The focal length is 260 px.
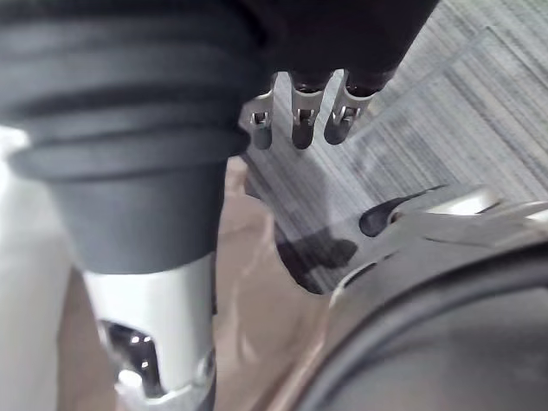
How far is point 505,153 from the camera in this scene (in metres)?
0.48

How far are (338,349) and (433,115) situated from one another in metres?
0.54

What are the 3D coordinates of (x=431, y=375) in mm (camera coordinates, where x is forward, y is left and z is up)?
(90, -55, -59)

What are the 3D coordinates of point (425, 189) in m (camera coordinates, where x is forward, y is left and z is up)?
(0.522, -0.297, 0.030)

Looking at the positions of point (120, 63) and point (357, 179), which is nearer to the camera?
point (120, 63)

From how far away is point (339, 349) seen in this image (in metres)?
0.12

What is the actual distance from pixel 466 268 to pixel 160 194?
0.11 metres

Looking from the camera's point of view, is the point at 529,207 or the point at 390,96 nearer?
the point at 529,207

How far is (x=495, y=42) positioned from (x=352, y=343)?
63.6 cm

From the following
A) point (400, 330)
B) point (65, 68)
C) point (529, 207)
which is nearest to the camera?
point (65, 68)

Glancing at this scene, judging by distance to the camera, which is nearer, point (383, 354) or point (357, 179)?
point (383, 354)

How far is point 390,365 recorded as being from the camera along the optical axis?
0.10 m

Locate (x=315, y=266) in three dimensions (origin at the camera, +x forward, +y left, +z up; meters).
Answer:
(0.590, -0.095, -0.138)

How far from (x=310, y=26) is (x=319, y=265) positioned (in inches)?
21.56

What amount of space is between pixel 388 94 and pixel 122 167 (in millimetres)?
610

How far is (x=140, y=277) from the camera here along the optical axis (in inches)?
1.90

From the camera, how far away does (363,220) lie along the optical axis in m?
0.54

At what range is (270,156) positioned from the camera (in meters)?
0.63

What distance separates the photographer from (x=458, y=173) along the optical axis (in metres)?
0.51

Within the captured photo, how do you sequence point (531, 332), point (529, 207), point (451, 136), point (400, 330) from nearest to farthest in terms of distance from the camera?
1. point (531, 332)
2. point (400, 330)
3. point (529, 207)
4. point (451, 136)

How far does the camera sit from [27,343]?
0.11 meters

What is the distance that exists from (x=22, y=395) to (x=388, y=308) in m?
0.16

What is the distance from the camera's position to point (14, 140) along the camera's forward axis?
13.4cm
